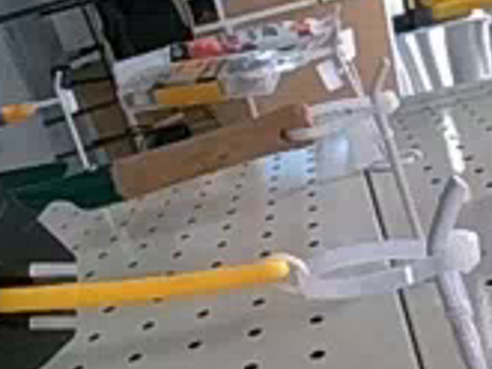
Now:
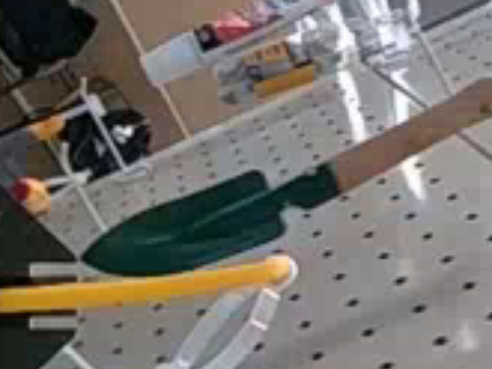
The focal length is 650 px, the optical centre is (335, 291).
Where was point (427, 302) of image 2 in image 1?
[206, 340]
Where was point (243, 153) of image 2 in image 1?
hidden
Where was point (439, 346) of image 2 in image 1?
out of view
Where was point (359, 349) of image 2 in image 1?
out of view
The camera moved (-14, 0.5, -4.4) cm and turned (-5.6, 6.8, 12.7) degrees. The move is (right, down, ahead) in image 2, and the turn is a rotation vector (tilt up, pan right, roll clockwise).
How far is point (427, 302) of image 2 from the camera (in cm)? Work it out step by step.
In image 1: (206, 340)
Lens distortion: small
With the camera's turn undone = (206, 340) rotated by (5.6, -6.8, -12.7) degrees = (132, 314)
Shift in x = 132 - 427 = -295 px
Pixels from centre = 132 - 335 = -203 px
Depth = (focal length · move right - pixels from centre · move ahead) / shift = (650 · (-14) - (-203) · (-4.4)) / (-295) = (-9100 - 893.2) / (-295) = -9993.2 / (-295) = 33.9 cm
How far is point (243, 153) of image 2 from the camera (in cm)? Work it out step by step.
In image 1: hidden, so can't triangulate
Depth by eye ≈ 60.0 cm
